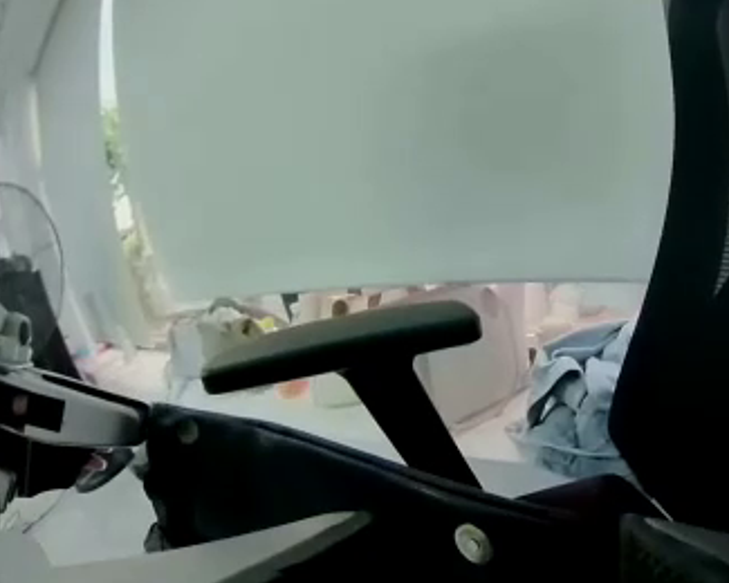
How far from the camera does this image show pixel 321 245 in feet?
2.647

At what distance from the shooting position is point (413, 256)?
66.0cm

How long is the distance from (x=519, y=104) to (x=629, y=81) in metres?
0.171

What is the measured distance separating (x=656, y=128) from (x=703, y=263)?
316 millimetres

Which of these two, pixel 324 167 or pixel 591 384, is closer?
pixel 591 384

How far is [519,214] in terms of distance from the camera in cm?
51.2

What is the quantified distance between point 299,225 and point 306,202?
0.058 m

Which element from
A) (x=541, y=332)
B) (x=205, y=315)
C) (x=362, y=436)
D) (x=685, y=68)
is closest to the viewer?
(x=685, y=68)

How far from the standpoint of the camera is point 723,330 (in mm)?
149

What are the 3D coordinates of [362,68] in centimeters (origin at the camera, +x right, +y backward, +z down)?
(-2.9, -63.4, -42.4)

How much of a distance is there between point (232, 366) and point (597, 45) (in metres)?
0.617

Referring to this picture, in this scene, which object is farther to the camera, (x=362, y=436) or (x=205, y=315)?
(x=205, y=315)

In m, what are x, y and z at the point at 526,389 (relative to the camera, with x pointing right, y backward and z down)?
(0.311, -0.598, 0.191)

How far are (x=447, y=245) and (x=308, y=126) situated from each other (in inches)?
15.95

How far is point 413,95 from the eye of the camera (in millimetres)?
584

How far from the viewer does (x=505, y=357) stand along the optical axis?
1.996 feet

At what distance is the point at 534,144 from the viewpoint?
475mm

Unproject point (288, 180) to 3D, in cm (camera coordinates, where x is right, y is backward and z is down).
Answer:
(-18.0, -82.1, -25.2)

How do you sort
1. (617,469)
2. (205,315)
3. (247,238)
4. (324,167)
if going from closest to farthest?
(617,469) → (324,167) → (247,238) → (205,315)

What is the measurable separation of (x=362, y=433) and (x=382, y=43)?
751 mm

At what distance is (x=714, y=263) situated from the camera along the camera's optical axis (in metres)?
0.168

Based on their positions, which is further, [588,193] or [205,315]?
[205,315]

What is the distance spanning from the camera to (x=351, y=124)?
67.7 cm
